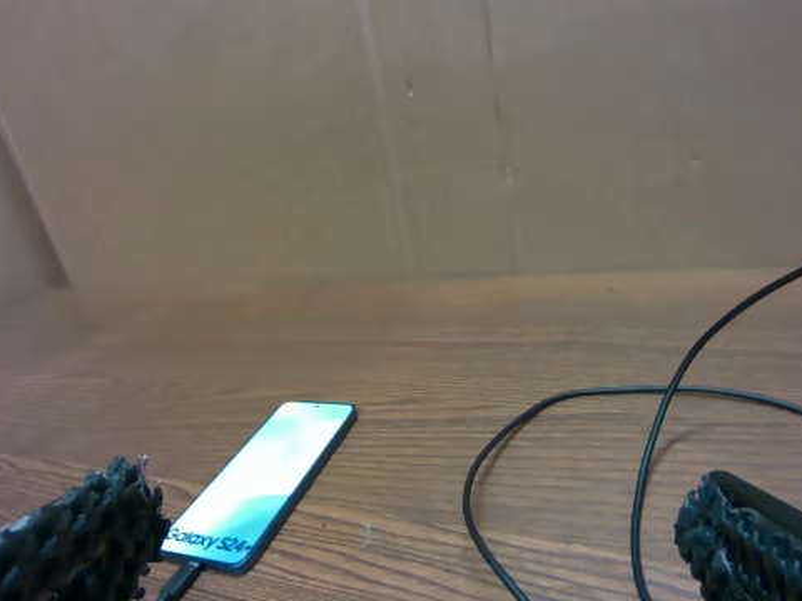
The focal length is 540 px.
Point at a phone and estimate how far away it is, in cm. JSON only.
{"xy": [226, 528], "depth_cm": 34.7}
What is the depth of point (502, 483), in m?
0.35
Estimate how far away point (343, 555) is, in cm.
32.3
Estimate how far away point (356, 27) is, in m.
0.60
